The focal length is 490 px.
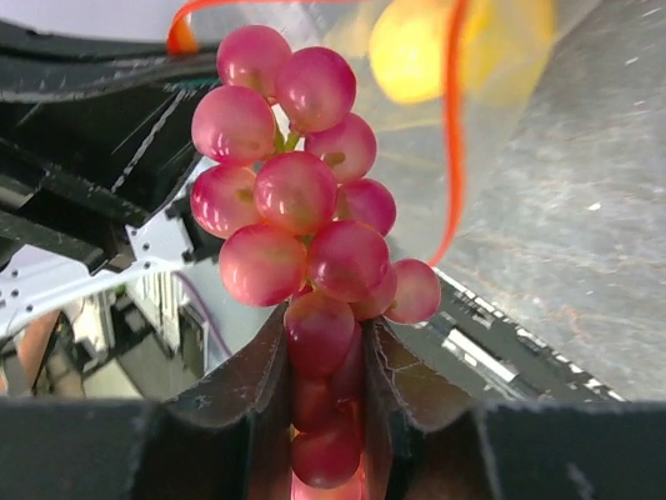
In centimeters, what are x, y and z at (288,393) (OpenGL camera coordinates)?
(-0.7, -2.4, -8.0)

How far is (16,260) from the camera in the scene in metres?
0.440

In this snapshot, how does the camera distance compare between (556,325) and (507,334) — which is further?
(507,334)

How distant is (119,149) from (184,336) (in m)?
0.898

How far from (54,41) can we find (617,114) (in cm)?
31.7

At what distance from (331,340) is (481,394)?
40.4cm

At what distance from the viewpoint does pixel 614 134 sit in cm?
31.8

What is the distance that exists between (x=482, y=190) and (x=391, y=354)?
330 millimetres

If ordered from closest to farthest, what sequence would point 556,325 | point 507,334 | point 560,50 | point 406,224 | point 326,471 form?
point 326,471
point 560,50
point 556,325
point 507,334
point 406,224

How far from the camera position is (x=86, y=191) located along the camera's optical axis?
0.176 meters

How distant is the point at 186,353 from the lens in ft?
3.434

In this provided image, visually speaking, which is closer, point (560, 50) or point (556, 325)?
point (560, 50)

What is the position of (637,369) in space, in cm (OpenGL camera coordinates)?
(22.5, -8.8, -35.5)

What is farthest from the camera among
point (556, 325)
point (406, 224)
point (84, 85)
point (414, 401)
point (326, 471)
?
point (406, 224)

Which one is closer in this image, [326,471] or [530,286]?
[326,471]

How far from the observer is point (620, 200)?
1.077 feet

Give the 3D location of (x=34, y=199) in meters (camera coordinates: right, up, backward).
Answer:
(-0.103, 0.018, -0.168)

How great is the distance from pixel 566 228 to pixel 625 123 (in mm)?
83

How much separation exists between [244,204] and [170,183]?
0.104 metres

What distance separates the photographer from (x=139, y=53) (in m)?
0.176

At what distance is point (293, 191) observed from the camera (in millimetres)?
108

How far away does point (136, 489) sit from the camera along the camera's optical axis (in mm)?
31

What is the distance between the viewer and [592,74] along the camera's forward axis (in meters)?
0.317
